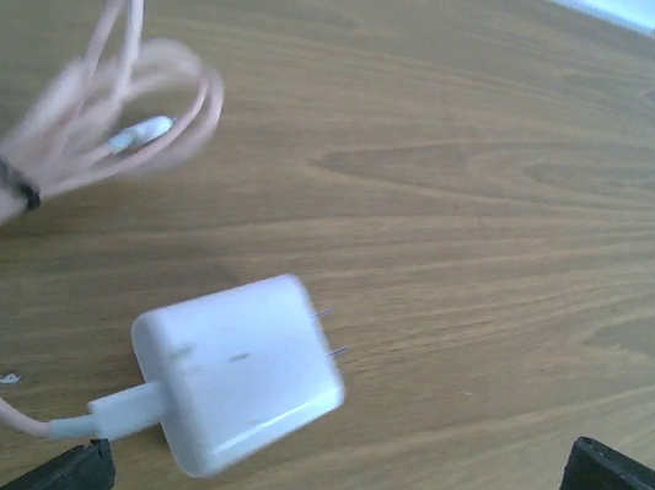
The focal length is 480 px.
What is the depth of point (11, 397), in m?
0.119
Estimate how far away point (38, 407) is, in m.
0.121
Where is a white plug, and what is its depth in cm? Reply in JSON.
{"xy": [237, 362], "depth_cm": 11.9}
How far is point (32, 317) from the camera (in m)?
0.125
